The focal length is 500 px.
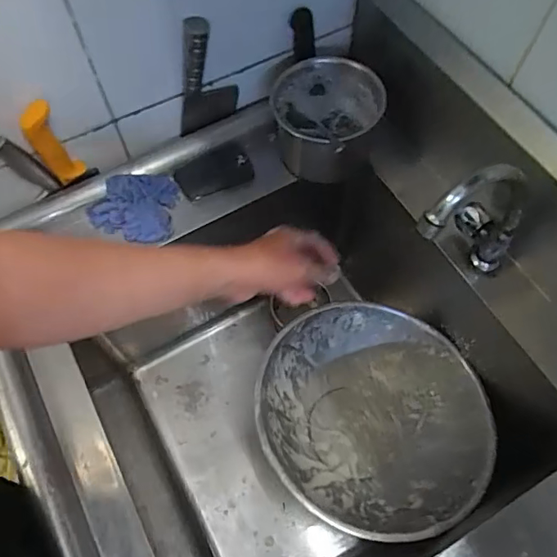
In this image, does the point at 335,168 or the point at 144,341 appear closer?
the point at 335,168

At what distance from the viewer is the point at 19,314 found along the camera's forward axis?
0.386m

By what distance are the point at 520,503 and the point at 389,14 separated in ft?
2.077

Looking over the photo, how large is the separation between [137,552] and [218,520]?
351 millimetres

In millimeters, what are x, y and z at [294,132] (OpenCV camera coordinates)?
(22, -196, 670)

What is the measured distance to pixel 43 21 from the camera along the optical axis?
505 millimetres

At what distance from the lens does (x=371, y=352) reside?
2.817 feet

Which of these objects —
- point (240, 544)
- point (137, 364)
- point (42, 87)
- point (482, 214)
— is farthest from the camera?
point (137, 364)

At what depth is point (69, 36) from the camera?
1.753 ft

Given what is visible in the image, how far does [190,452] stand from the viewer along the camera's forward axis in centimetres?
91.0

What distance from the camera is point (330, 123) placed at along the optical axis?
0.692 metres

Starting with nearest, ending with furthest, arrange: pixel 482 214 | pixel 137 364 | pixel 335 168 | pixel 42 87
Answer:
pixel 42 87, pixel 482 214, pixel 335 168, pixel 137 364

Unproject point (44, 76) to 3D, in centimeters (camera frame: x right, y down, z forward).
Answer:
(-26.6, -22.9, 56.2)

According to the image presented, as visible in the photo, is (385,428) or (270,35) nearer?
(270,35)

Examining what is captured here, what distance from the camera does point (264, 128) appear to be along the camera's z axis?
76.2cm

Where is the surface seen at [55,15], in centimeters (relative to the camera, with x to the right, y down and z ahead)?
(-22.7, -26.8, 50.4)

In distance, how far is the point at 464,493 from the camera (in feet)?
2.255

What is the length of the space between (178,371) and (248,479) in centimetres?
23.9

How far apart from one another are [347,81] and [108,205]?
0.380m

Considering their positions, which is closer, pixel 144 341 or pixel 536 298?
pixel 536 298

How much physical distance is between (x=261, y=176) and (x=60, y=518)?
508mm

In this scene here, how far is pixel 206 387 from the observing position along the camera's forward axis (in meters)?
0.936

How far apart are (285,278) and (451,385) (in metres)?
0.422
